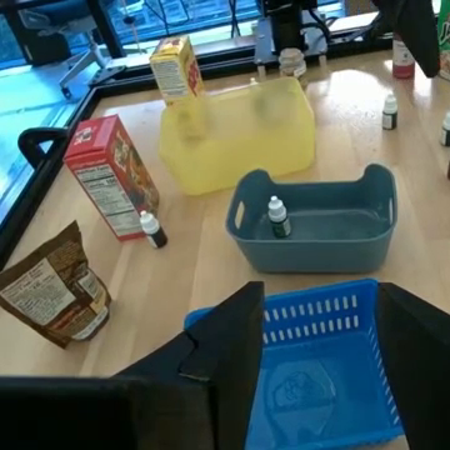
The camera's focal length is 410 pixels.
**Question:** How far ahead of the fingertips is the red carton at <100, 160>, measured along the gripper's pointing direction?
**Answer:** About 29 centimetres.

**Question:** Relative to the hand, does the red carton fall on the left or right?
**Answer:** Left.

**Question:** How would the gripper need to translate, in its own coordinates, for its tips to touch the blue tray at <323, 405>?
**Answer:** Right by 2 centimetres, down by 18 centimetres and forward by 15 centimetres.

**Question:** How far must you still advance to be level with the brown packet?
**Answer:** About 20 centimetres.

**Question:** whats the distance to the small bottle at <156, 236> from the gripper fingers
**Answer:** About 37 centimetres.

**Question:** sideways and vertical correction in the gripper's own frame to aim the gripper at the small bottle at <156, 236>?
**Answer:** Left by 15 centimetres and down by 10 centimetres.

